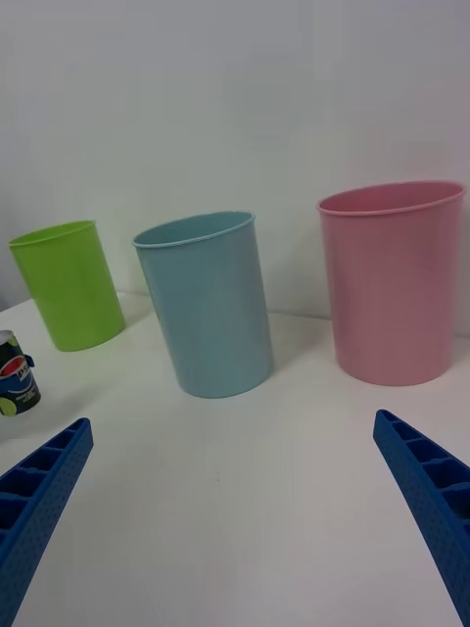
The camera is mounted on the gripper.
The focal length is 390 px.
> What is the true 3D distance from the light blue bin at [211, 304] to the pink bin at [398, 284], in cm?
20.3 cm.
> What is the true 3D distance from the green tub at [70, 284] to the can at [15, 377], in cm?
20.0 cm.
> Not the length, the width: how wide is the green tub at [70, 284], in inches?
5.7 in.
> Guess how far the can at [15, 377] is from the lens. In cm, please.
55.9 cm.
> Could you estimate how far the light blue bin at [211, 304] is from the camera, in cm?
45.2 cm.
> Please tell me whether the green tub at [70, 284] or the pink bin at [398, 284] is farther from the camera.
The green tub.
